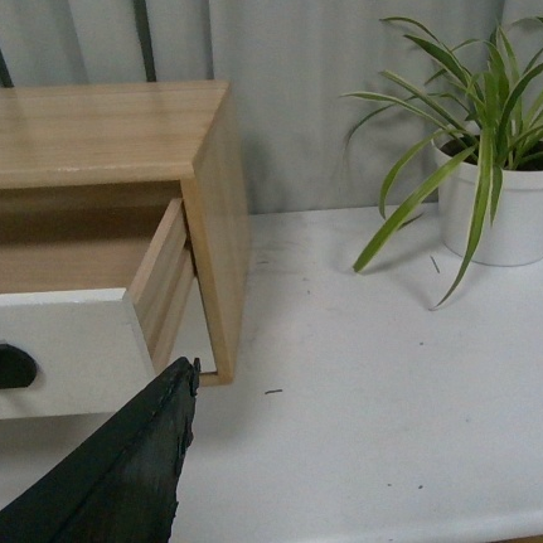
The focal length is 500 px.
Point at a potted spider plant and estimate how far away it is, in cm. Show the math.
Position in the image: (509, 134)
Opposite edges: (522, 20), (523, 263)
Size in pixels = √((523 - 522)² + (263 - 20)²) = 243 px
Real size ≈ 28.7 cm
Depth = focal length · real size / size in pixels = 500 · 28.7 / 243 = 59.1 cm
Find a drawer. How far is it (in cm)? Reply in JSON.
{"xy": [62, 268], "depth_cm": 37.6}
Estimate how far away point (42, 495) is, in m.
0.065
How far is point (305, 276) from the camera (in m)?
0.600
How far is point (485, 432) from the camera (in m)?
0.405
